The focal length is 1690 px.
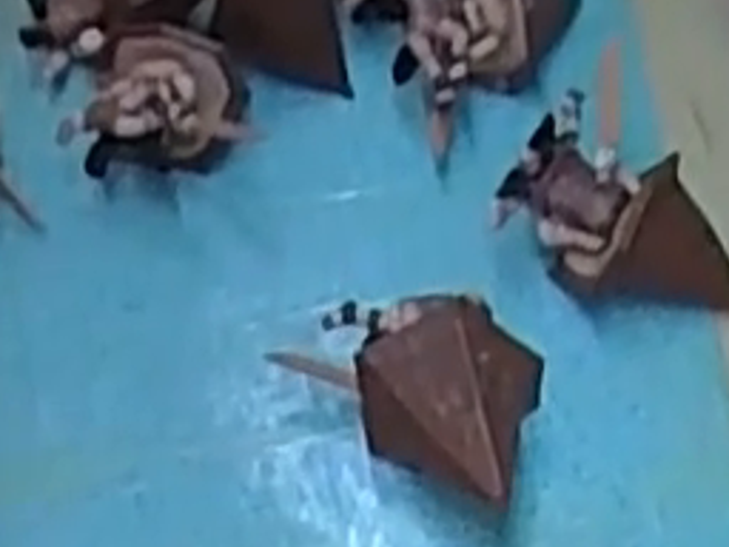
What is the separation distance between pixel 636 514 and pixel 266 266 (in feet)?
0.61

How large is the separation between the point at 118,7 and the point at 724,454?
12.79 inches

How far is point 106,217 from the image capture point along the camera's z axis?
71.8 centimetres

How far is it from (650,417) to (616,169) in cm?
9.8

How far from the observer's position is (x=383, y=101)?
2.419 feet

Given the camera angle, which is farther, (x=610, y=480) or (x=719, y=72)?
(x=719, y=72)

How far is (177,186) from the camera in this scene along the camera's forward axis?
2.351 feet

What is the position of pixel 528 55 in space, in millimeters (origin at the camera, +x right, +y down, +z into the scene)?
(72, -96, 738)

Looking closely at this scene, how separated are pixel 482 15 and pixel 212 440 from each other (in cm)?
22.0

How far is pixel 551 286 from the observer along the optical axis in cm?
67.6

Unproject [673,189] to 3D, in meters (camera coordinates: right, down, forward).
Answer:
(0.120, -0.033, 0.656)

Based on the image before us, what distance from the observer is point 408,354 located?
0.59 metres

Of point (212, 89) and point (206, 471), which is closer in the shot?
point (206, 471)

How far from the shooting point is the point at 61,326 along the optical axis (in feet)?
2.29

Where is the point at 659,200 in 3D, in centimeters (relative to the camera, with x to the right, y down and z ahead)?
(11.5, -2.8, 65.5)

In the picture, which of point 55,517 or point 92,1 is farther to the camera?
point 92,1

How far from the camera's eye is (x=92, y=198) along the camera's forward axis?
2.355 feet

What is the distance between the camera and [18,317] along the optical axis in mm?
709

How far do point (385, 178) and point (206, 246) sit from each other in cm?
8.2

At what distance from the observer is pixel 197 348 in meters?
0.68

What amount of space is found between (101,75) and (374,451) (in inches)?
8.92
